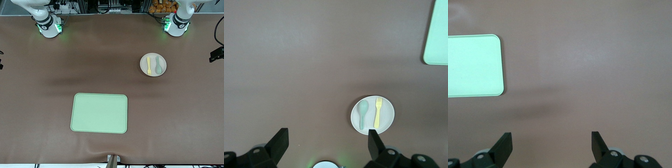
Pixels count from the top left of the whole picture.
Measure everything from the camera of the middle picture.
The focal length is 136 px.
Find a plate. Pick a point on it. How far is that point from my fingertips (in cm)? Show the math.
Where the fingertips would meet: at (328, 136), depth ~ 16.4 cm
Plate: at (386, 115), depth ~ 63.1 cm
Ahead = object depth - fingertip depth = 63.1 - 16.4 = 46.7 cm
Right of the fingertips ~ 23.9 cm
Down from the fingertips ~ 7.9 cm
Distance = sqrt(ahead**2 + right**2 + down**2) = sqrt(46.7**2 + 23.9**2 + 7.9**2) = 53.1 cm
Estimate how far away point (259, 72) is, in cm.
56.8
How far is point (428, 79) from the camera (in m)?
0.59
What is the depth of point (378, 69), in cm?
57.9
